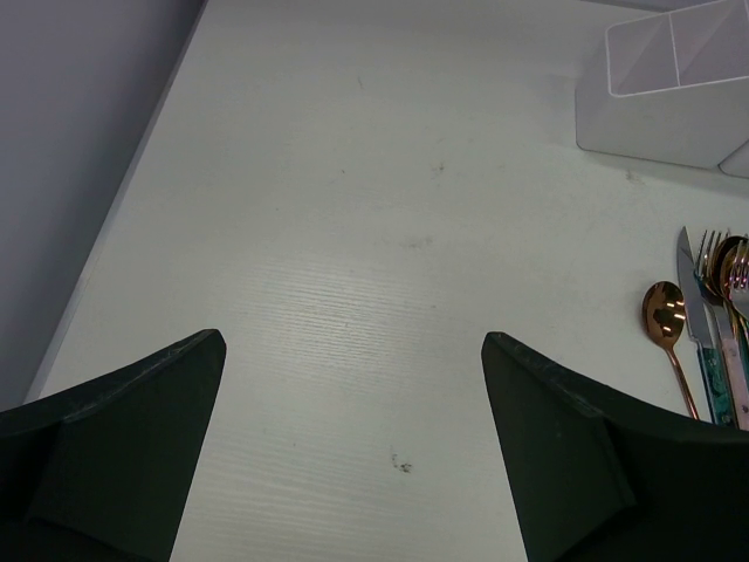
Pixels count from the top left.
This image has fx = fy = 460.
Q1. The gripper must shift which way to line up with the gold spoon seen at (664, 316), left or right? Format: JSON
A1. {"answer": "right"}

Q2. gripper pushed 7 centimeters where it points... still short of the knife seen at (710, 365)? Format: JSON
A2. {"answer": true}

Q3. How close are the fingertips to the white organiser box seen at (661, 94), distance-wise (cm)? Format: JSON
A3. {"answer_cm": 38.8}

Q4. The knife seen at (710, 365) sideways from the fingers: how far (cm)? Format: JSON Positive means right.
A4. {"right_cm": 28.4}

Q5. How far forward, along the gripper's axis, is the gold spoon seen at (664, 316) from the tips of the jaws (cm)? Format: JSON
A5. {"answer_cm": 13.6}

